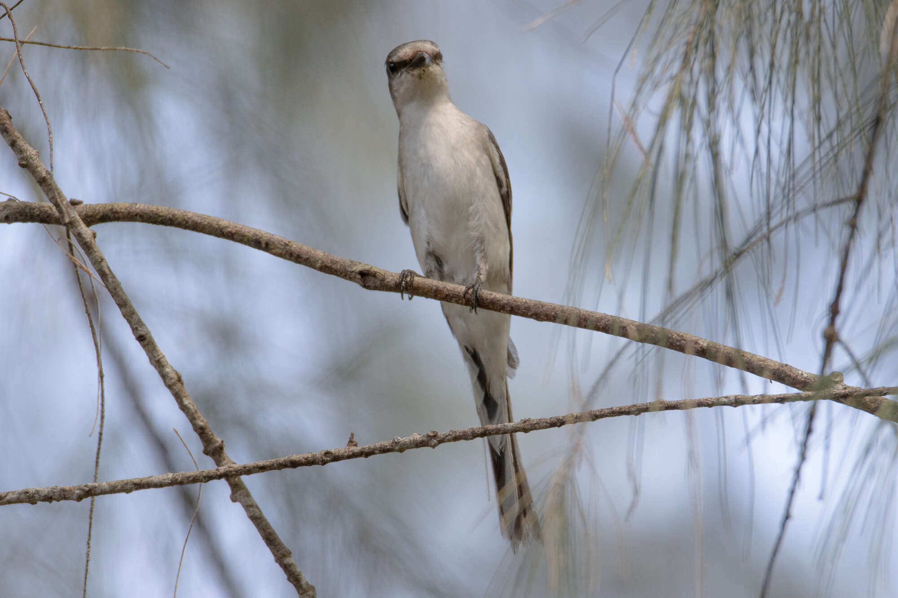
Q: distance from the surface at [471, 206] to the bird located at [464, 248]? (Unit: mm)
A: 16 mm
Q: If you measured straight from the surface at [426, 69] to the surface at [411, 115] with a ruler, what would you get? (Unit: mm)
A: 18 mm
Q: Estimate how far from the lens the bird located at [464, 248] is.
[A] 536 mm
[B] 356 mm
A: B
Q: depth of the surface at [411, 115]
[A] 507 mm
[B] 355 mm
[C] 725 mm
A: B
Q: Is the surface at [471, 206] nearer than 200 mm to the camera or not?
[A] Yes
[B] No
A: B
Q: How far back from the lens is the surface at [485, 235]?
[A] 591 mm
[B] 353 mm
A: B
